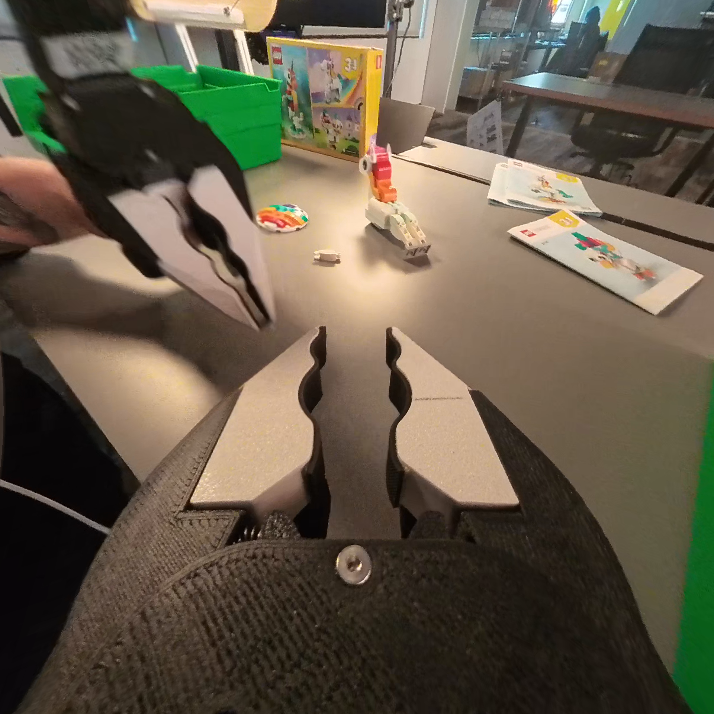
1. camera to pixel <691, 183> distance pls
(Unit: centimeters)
~297.6 centimeters.
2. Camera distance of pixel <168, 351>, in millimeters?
~228 millimeters.
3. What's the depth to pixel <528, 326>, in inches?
~10.5 inches.
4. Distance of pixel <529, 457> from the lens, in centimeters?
~7.3 centimeters.
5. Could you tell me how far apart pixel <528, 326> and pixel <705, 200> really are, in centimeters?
~229.1 centimeters.
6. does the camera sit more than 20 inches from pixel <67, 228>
No.
